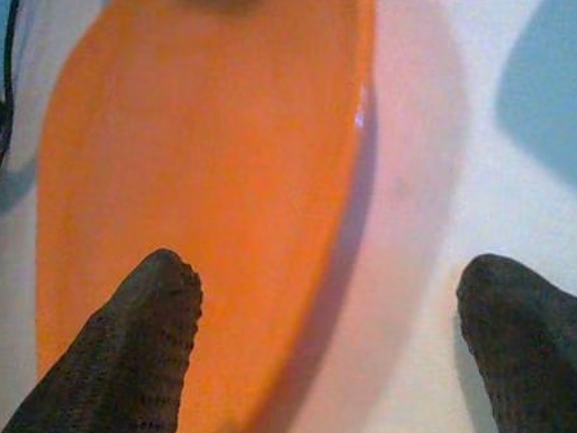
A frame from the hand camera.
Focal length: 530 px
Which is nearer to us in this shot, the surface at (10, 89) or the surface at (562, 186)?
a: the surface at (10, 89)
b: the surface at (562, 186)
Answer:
b
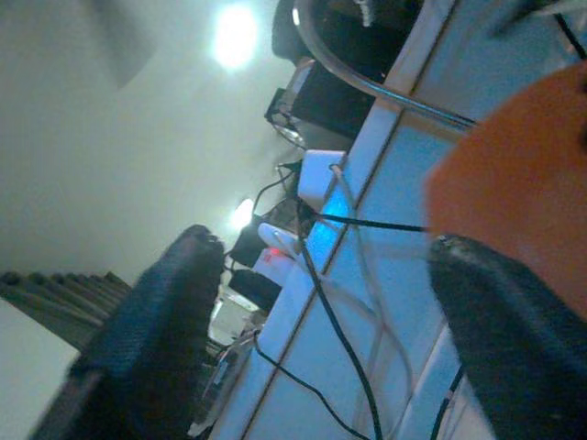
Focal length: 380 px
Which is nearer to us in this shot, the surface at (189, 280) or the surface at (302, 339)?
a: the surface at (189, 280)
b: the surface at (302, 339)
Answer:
a
